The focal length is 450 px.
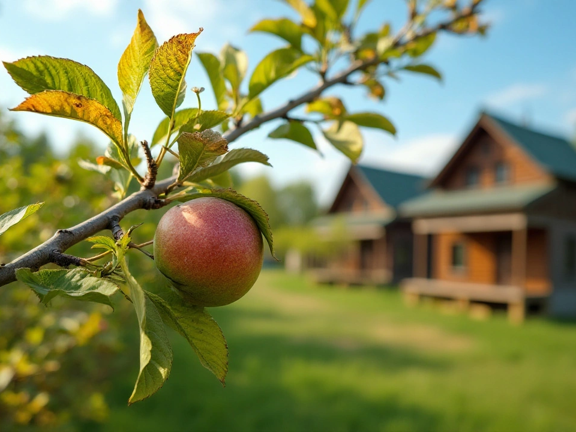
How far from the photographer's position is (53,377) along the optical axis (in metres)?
2.79

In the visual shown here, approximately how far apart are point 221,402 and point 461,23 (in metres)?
4.67

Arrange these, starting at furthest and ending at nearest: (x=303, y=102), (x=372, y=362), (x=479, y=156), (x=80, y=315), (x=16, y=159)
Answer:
(x=479, y=156) > (x=372, y=362) > (x=16, y=159) > (x=80, y=315) > (x=303, y=102)

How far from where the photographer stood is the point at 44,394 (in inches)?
92.4

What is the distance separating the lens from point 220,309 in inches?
482

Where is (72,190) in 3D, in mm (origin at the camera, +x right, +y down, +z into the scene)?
(-1292, -153, 2720)

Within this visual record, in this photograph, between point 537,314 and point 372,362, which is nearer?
point 372,362

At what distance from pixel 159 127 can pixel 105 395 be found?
5255 millimetres

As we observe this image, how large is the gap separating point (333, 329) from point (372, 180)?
1272cm

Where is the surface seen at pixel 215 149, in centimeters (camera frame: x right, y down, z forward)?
(-10, -9, 65)

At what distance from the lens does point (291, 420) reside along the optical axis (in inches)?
191

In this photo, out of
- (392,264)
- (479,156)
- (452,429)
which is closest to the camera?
(452,429)

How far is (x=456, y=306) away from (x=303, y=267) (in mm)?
16252

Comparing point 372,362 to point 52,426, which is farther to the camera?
point 372,362

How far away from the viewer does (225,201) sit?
2.24ft

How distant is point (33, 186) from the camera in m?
2.45

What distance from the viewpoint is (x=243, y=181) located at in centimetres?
4465

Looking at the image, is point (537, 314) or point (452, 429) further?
point (537, 314)

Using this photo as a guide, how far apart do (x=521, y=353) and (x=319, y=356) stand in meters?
3.71

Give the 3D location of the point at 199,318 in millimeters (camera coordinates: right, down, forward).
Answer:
(-128, 149, 658)

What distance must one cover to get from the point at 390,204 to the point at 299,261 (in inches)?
444

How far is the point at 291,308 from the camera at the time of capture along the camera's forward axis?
13.4 m

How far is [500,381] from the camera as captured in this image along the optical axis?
653cm
